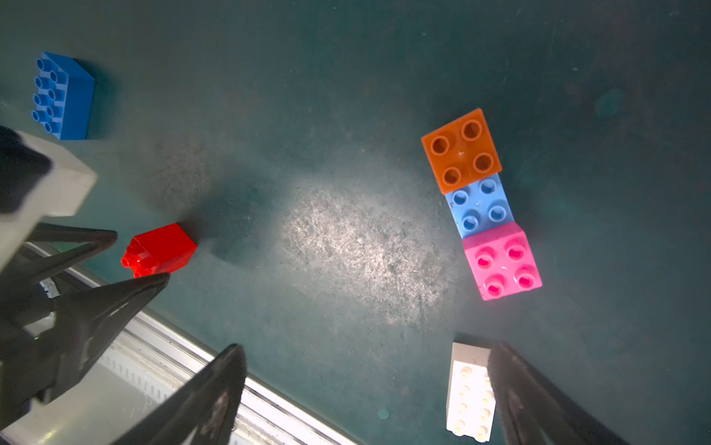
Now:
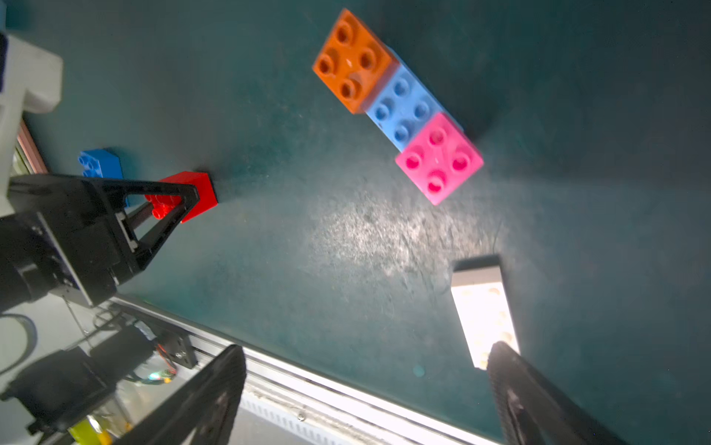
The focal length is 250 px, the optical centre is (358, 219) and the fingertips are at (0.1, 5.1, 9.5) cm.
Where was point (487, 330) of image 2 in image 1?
[471, 402]
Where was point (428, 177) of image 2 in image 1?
[490, 278]
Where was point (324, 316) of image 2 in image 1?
[303, 338]
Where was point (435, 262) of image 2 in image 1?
[440, 328]
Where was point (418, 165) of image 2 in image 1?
[488, 266]
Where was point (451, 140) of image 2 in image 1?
[524, 258]
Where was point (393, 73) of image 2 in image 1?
[491, 176]
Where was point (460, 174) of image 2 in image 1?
[521, 288]
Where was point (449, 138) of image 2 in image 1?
[523, 255]
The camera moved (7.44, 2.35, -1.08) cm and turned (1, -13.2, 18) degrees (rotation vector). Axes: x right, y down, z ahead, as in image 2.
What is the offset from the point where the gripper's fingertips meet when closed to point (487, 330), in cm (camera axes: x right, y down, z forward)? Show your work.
In image 1: (471, 402)
Lens distortion: small
Without the rotation = (471, 402) rotated by (-1, 13.2, -18) degrees = (618, 380)
Shift in x = 618 - 487 = 131 px
Pixels from centre = 618 - 358 = 260 px
Depth = (focal length · move right - pixels from centre · move ahead) / shift = (250 · 7.44 - 260 · (-1.08)) / 131 = (1860 - (-280.8)) / 131 = 2140.8 / 131 = 16.3 cm
Right of the camera ≈ 8.4 cm
Down from the camera ≈ 6.7 cm
From the fingertips = (right, down, depth) - fingertips = (8.4, 6.7, 16.3) - (0.1, 5.1, 9.5) = (8.3, 1.6, 6.8) cm
Between the fingers? no
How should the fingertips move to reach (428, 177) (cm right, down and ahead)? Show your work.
In image 1: (490, 278)
Lens distortion: small
Without the rotation = (490, 278) rotated by (-1, 13.2, -18) degrees = (591, 232)
Shift in x = 591 - 428 = 163 px
Pixels from centre = 591 - 358 = 233 px
Depth = (focal length · move right - pixels from centre · move ahead) / shift = (250 · 7.44 - 233 · (-1.08)) / 163 = (1860 - (-251.64)) / 163 = 2111.64 / 163 = 13.0 cm
Right of the camera ≈ 3.6 cm
Down from the camera ≈ -2.0 cm
From the fingertips = (right, down, depth) - fingertips = (3.6, -2.0, 13.0) - (0.1, 5.1, 9.5) = (3.5, -7.1, 3.5) cm
Between the fingers? no
